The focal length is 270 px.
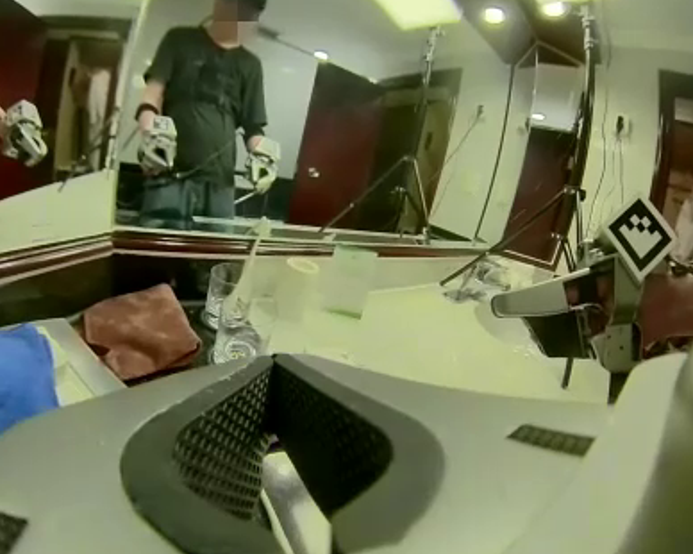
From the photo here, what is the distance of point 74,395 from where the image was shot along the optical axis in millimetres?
165

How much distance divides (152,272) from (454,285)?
945 millimetres

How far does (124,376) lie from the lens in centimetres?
24.3

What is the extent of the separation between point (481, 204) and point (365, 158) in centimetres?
106.5

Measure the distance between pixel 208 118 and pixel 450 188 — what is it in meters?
1.49

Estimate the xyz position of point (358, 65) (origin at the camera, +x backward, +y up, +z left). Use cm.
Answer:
(-187.4, 174.9, -20.1)

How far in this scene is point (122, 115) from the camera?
24.0 cm

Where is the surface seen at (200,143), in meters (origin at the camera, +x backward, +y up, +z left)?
(-0.806, 0.487, 0.523)

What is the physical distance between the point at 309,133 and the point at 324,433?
2.04m

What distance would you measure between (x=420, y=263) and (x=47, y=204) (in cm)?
88.2

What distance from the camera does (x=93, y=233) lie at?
0.883 ft

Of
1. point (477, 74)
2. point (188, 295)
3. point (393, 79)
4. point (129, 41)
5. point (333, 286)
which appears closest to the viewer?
point (129, 41)

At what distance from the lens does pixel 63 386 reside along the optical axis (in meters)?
0.16

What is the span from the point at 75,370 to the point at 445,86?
7.306 feet

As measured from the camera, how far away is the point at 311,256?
562 mm

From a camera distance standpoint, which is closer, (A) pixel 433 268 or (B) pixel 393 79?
(A) pixel 433 268

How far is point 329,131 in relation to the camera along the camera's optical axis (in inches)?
74.06

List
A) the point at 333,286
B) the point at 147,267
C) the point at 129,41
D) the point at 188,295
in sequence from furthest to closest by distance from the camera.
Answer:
the point at 333,286
the point at 188,295
the point at 147,267
the point at 129,41

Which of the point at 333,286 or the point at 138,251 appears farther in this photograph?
the point at 333,286

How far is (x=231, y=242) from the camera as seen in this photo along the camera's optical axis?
439 mm

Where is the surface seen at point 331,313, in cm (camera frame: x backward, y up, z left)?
(-58.5, -7.8, 3.1)

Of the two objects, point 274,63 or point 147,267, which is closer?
point 147,267

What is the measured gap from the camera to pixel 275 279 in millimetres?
524
